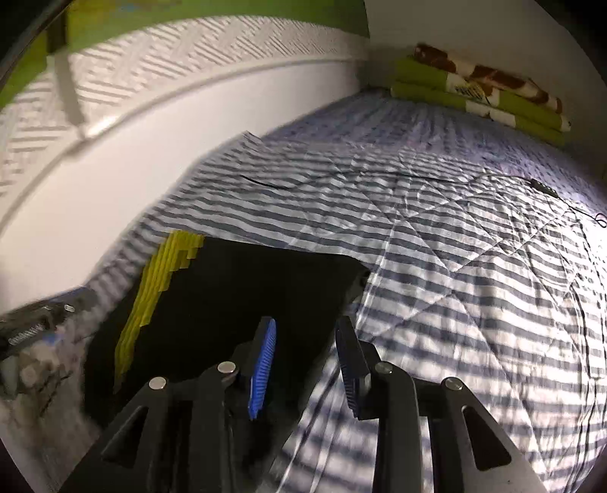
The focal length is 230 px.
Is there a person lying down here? No, nobody is visible.
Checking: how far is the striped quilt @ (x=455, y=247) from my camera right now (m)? 0.218m
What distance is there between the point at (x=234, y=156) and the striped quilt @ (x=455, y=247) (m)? 0.469m
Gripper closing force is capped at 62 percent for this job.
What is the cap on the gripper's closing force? 62 percent
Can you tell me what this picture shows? A robot's black gripper fingers reach over a bed with a striped cover, where a dark cloth with a yellow edge lies in front and a folded green and brown textile sits at the far end.
